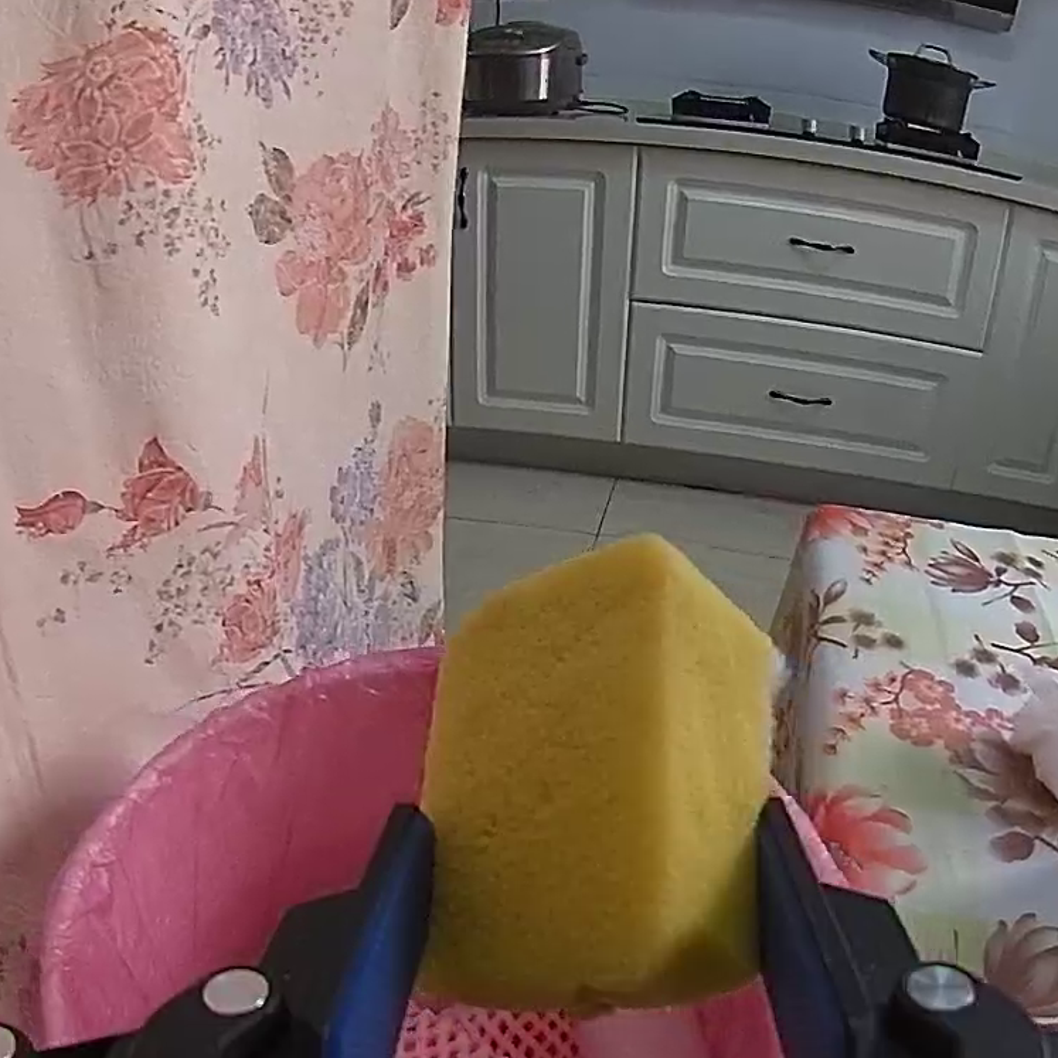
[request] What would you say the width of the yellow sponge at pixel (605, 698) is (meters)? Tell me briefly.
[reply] The true width of the yellow sponge at pixel (605, 698) is 0.05 metres.
